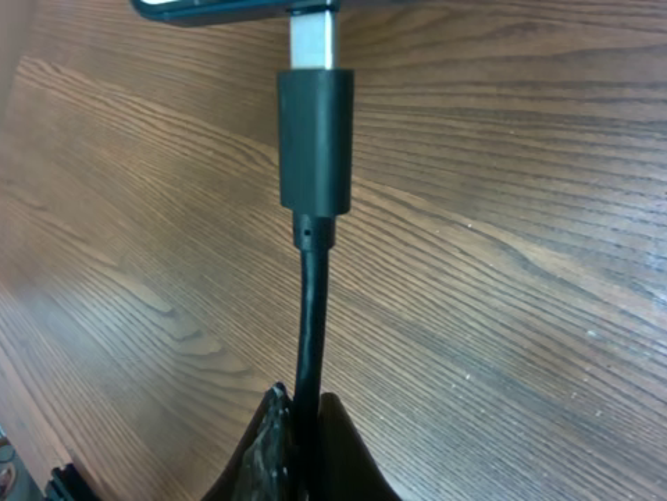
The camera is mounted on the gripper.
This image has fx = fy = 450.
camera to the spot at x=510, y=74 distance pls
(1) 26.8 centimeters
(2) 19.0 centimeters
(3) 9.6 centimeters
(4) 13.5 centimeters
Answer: 1
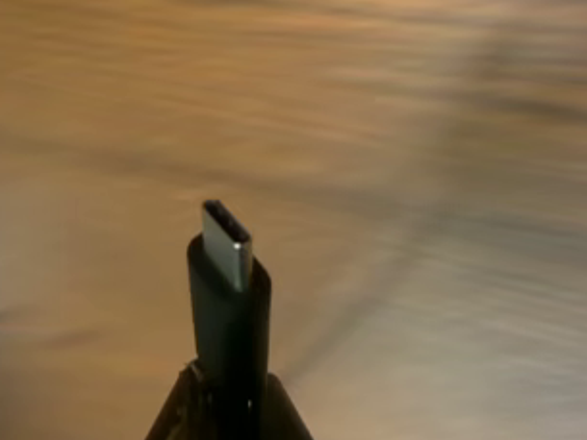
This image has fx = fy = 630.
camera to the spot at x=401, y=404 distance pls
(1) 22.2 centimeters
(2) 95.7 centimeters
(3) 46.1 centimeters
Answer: 1
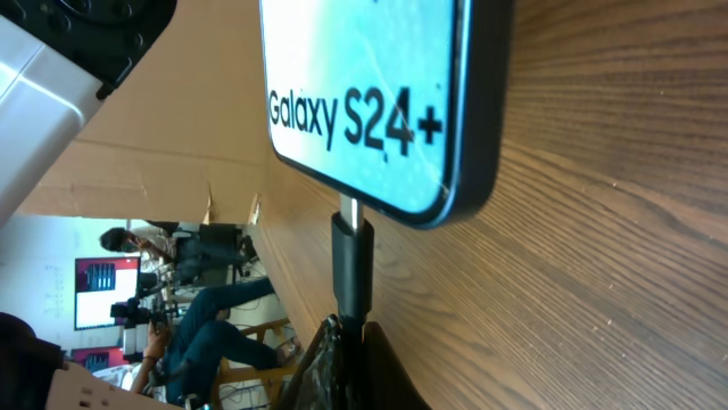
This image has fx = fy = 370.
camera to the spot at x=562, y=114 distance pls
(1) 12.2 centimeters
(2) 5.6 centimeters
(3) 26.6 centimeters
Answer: 3
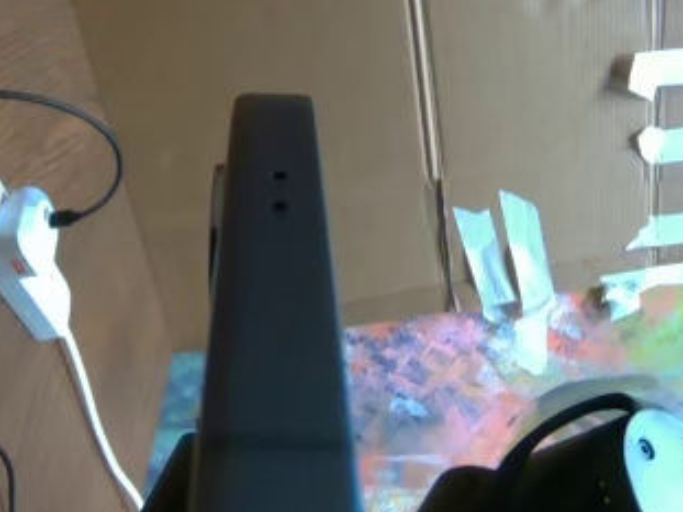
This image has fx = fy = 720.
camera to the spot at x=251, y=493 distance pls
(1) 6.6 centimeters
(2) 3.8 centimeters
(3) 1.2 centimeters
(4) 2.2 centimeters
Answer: 1
